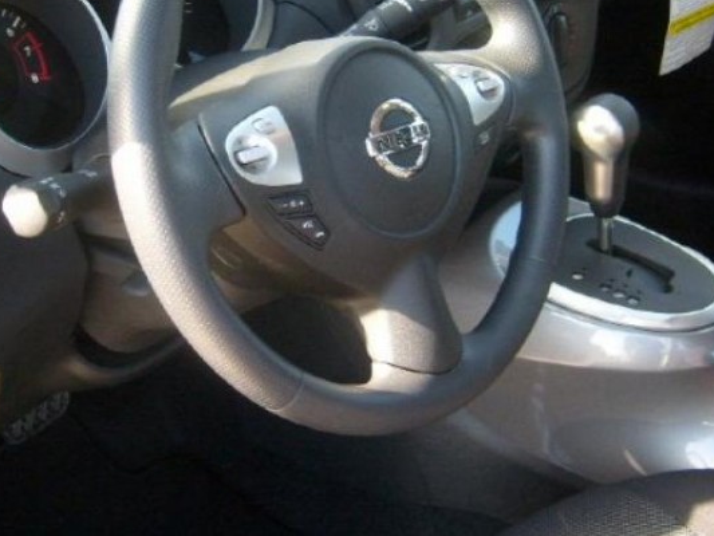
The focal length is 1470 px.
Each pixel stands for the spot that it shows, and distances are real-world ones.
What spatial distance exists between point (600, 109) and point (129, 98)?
549 millimetres

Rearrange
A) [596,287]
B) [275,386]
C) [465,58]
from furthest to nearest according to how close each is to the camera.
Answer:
[596,287], [465,58], [275,386]

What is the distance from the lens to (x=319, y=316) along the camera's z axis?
168cm

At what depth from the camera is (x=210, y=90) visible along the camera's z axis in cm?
112

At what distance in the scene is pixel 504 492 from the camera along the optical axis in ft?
5.31

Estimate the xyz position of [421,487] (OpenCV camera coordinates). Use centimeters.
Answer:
(7, 25, 171)

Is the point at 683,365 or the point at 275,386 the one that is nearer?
the point at 275,386

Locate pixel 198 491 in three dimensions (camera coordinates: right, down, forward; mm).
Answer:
(-204, 288, 1906)

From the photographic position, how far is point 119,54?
101cm

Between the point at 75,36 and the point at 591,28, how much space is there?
0.83m

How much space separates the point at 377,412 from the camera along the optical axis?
1.09 meters

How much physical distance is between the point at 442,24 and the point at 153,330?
441mm

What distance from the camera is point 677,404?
1463 millimetres

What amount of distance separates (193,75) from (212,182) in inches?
6.6

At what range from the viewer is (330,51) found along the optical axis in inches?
44.6

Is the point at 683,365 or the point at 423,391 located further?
the point at 683,365

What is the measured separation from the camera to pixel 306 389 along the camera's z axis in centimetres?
105

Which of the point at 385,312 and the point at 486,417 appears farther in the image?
the point at 486,417

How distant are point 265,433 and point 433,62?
0.74 meters

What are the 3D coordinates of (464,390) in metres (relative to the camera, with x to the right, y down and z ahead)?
(0.08, 0.10, 1.15)

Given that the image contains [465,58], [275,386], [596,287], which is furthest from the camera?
[596,287]

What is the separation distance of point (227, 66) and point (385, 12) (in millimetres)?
151

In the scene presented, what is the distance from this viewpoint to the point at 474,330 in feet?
3.95
